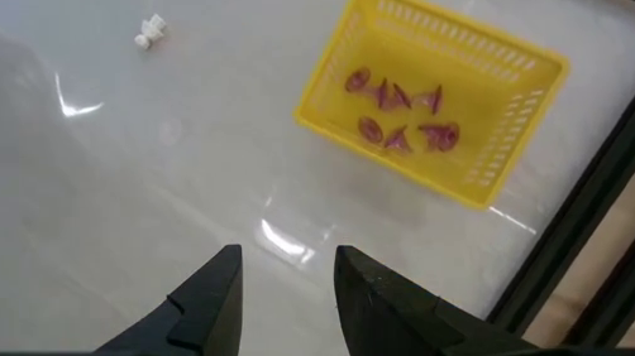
Vertically, in the gripper's view, how far is the white trinket from the jaws' center line? Report lengths in mm.
71 up
In your own frame, how far and which ways do you need to move to touch the yellow tray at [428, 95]? Report lengths in mm.
127 right, then 20 up, then 248 forward
Distance the end effector must still advance to draw even with the white trinket? Report lengths in mm. Leave out the unit.
322
does the tool need to go right to center on the white trinket
Nope
